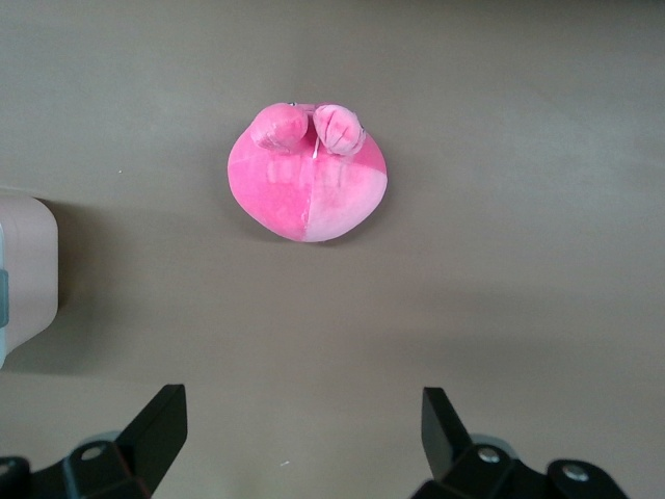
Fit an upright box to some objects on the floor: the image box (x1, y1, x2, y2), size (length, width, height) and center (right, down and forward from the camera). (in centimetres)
- pink plush toy: [228, 103, 388, 242], [16.9, 14.2, 18.9], [-2.6, -8.0, 46.1] cm

